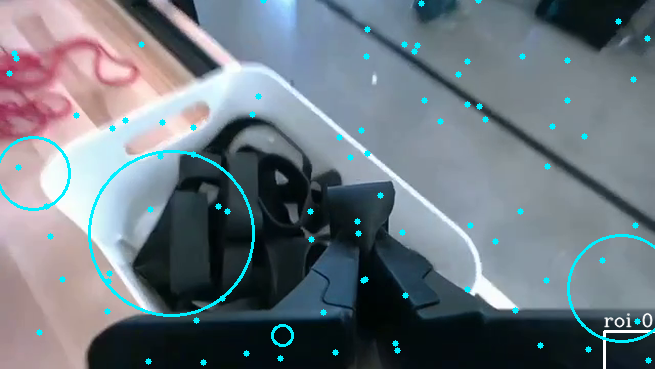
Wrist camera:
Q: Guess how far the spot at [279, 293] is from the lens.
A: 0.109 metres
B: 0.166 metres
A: B
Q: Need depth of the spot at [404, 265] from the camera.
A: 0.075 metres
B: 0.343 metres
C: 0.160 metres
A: A
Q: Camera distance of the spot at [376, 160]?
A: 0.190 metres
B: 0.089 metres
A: A
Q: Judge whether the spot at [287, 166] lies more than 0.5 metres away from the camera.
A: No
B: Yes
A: A
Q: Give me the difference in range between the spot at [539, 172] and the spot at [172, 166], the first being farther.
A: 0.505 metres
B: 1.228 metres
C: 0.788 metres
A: B
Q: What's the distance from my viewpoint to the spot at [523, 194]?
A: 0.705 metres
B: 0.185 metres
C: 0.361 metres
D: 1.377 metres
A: D
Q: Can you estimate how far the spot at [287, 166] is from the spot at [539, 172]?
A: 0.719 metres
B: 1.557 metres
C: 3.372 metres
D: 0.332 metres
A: B
